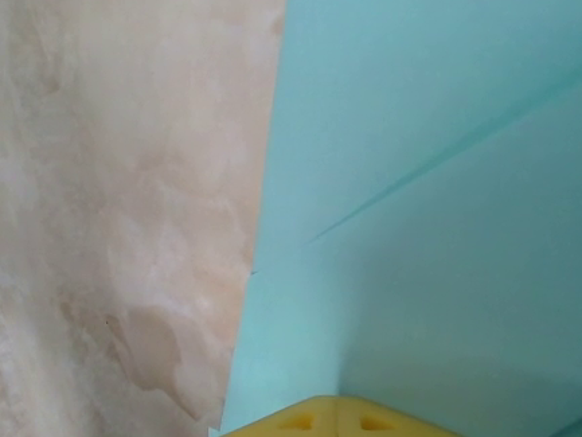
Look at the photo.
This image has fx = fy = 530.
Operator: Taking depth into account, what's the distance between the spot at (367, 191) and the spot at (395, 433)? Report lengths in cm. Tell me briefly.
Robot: Straight line: 3.5 cm.
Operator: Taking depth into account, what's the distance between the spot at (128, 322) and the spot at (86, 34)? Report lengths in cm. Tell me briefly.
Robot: Straight line: 7.4 cm.
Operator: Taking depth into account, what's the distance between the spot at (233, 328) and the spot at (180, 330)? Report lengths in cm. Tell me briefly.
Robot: Straight line: 2.2 cm.
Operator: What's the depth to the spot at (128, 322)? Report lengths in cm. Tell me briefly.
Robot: Roughly 14.8 cm.
